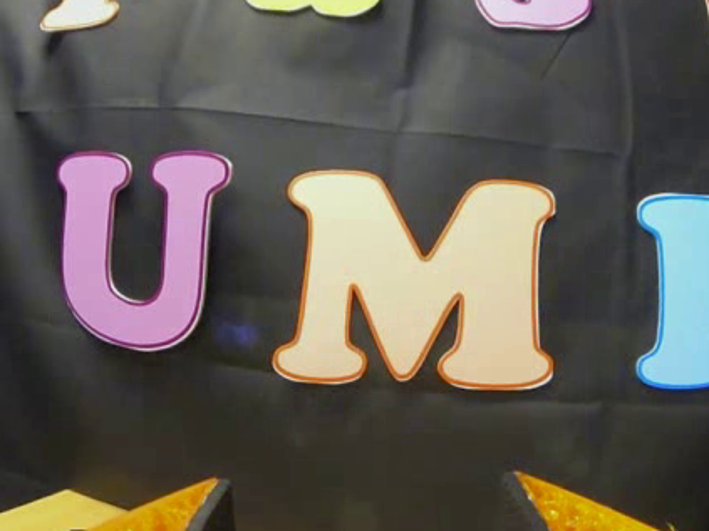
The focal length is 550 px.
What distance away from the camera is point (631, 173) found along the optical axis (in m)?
0.70

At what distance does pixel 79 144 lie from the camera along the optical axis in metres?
0.77

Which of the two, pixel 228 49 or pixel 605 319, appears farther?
pixel 228 49

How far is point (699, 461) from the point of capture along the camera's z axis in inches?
24.32

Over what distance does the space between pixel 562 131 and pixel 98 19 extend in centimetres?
84.2

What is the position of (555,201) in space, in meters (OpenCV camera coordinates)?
(0.283, -0.100, 0.713)

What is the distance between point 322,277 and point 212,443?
30.9 cm

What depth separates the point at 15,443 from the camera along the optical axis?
731 mm

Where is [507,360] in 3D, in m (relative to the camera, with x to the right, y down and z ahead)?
(0.200, 0.144, 0.679)

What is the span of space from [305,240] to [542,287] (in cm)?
32.8

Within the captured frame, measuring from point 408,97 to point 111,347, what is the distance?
0.60 m

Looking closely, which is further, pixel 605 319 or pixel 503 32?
pixel 503 32

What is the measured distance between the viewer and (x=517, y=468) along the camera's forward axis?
25.78 inches

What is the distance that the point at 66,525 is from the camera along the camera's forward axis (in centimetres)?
63.1

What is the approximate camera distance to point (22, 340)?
2.396ft

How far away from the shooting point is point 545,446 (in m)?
0.66

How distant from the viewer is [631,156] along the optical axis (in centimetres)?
70.6

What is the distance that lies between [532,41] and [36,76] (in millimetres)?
868

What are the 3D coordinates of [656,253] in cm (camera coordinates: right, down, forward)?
(42.5, -1.6, 67.5)

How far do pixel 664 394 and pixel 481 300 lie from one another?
0.31m

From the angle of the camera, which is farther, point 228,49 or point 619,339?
point 228,49
